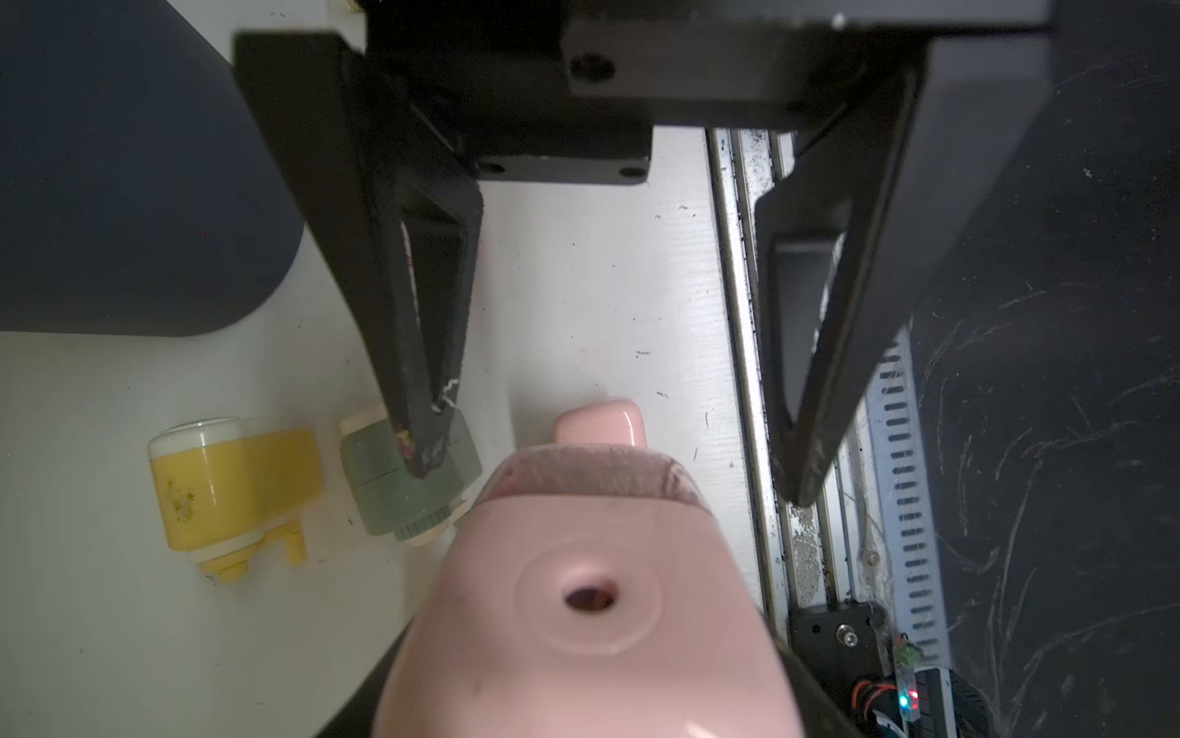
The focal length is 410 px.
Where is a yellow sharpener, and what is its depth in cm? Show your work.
Position in the image: (235, 472)
Opposite edges: (226, 418), (253, 555)
Span in the image = sqrt((253 - 226)^2 + (555 - 418)^2) = 140 px
True span: about 7.8 cm
Distance = focal length * true span / span in the image = 410 * 7.8 / 140 = 22.8 cm
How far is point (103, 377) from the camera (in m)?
0.30
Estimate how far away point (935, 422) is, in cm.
31.2
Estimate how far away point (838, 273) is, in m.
0.07
